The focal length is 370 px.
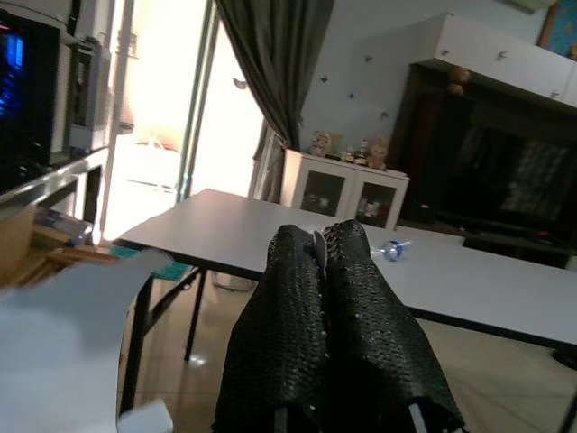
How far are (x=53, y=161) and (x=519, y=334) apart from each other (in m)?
1.292

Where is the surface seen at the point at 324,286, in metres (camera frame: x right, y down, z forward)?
(0.007, 0.015, 0.072)

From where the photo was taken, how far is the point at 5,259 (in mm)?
948

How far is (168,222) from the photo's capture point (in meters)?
0.861

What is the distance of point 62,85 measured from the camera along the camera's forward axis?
107.8 centimetres

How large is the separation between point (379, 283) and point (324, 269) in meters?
0.012

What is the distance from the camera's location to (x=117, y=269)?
0.175 metres

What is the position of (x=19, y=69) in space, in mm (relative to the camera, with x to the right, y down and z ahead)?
(-740, -396, 998)

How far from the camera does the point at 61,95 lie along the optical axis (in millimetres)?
1081

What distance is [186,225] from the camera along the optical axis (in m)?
0.863

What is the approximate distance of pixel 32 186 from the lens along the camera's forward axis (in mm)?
962

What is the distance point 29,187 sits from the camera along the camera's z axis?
0.946 metres

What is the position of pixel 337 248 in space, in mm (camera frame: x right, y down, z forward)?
(11, 8, 82)

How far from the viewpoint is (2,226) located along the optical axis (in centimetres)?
90.0

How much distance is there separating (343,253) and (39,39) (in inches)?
48.80
